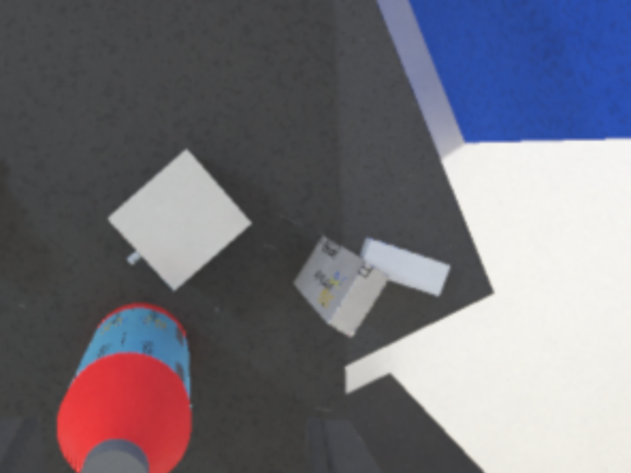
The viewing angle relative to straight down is 13°.
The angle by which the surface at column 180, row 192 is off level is 0°.
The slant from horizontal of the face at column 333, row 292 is 89°.
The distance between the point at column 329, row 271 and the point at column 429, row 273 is 0.11 m.
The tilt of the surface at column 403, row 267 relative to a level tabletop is 1°.
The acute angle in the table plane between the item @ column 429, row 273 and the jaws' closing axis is 18°.
